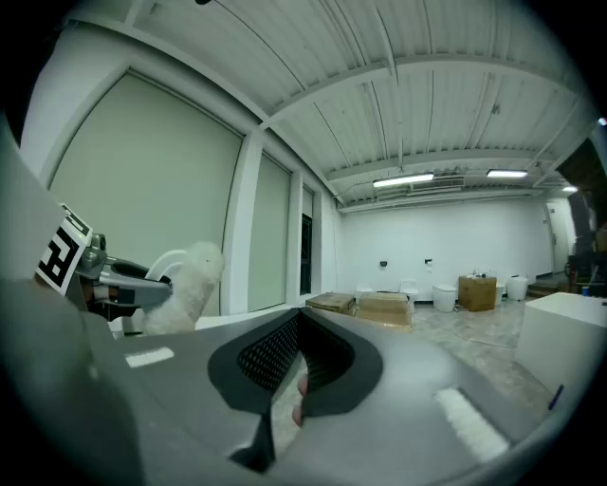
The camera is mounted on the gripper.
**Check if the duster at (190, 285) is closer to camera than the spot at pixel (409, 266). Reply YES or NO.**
YES

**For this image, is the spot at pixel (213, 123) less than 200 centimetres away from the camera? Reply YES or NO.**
YES

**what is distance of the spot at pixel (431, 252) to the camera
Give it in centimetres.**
259.0 centimetres

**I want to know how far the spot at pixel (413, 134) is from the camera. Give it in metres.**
1.468 metres

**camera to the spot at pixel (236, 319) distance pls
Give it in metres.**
1.058 metres

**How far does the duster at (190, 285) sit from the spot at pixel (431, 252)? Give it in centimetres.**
395.1 centimetres

